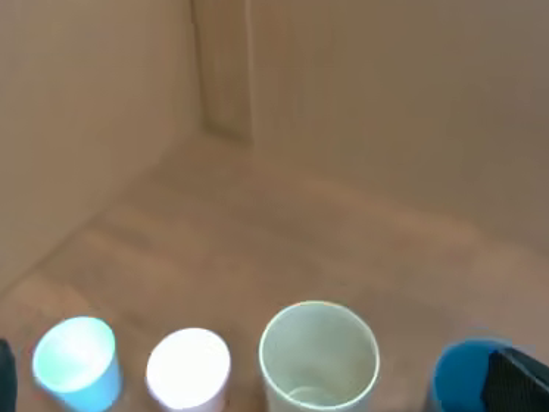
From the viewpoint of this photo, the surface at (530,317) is 58.9cm away.
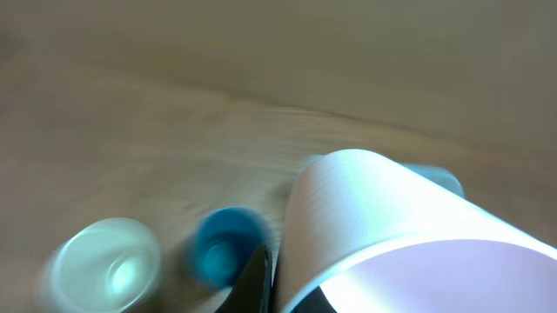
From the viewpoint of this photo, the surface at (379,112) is 66.6cm away.
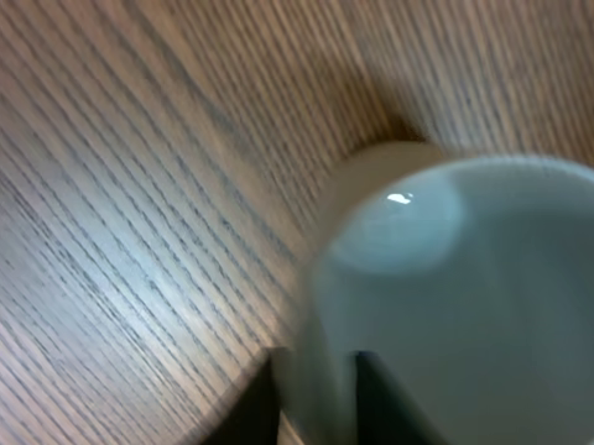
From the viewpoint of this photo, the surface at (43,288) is 16.4cm away.
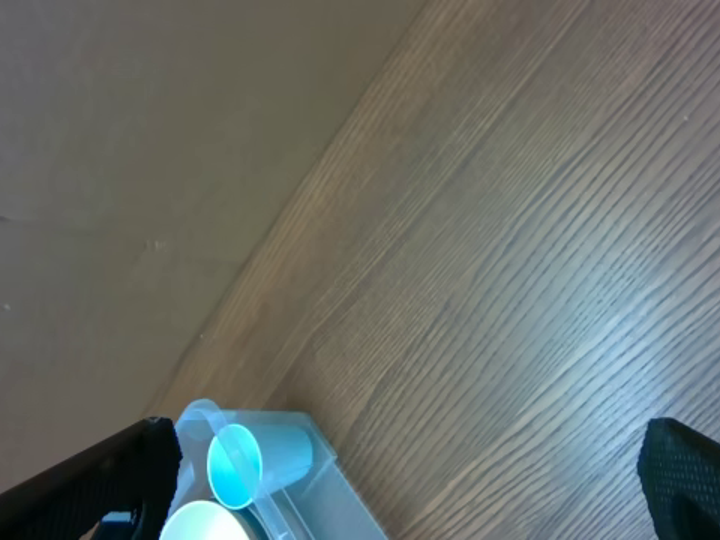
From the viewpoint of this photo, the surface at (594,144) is 40.4cm away.
